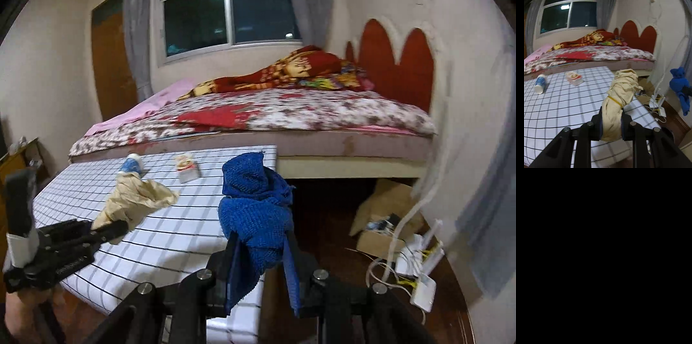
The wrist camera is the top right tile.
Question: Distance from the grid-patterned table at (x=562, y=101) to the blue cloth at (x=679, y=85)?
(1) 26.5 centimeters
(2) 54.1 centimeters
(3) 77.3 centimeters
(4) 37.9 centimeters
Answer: 4

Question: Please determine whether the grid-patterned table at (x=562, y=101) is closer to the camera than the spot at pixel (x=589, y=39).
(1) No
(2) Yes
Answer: 2

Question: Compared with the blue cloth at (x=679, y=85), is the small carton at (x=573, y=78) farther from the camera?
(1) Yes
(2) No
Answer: 1

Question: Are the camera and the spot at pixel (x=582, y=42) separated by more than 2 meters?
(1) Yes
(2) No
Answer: 2

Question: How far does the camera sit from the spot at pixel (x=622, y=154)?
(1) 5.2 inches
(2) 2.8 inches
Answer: 1

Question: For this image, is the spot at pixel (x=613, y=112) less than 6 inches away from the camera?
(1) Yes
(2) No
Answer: 1

